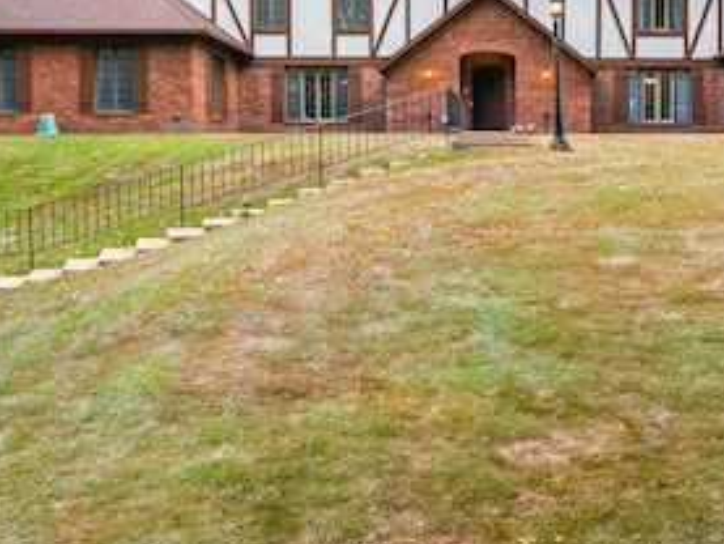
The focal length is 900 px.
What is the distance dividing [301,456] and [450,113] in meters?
20.4

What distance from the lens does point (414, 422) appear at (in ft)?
17.0

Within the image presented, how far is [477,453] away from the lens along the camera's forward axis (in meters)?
4.74

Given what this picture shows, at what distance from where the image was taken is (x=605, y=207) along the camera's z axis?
987cm

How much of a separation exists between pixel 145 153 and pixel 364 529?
53.2 ft

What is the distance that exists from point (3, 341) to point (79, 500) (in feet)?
14.6

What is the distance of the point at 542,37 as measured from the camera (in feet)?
78.5

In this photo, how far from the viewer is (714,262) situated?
24.6ft

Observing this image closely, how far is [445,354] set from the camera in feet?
20.2

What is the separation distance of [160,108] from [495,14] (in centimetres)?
928

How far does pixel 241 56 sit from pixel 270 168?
11.0m

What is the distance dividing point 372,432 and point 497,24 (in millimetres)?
20698

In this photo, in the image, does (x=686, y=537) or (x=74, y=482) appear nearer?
(x=686, y=537)

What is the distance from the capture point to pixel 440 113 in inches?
966

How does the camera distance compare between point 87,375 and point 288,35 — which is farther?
point 288,35

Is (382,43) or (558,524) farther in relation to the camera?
(382,43)

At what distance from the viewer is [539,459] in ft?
15.2

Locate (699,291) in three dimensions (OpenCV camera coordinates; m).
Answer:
(2.63, 0.17, 6.82)

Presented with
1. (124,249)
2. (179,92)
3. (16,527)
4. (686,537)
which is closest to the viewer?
(686,537)

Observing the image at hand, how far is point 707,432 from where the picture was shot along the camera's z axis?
466 centimetres

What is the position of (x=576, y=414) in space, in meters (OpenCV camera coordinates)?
(1.20, 0.79, 5.04)

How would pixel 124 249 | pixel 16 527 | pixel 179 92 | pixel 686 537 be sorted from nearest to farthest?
pixel 686 537
pixel 16 527
pixel 124 249
pixel 179 92

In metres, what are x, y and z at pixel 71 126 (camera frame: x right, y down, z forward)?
(-7.58, -3.96, 25.45)
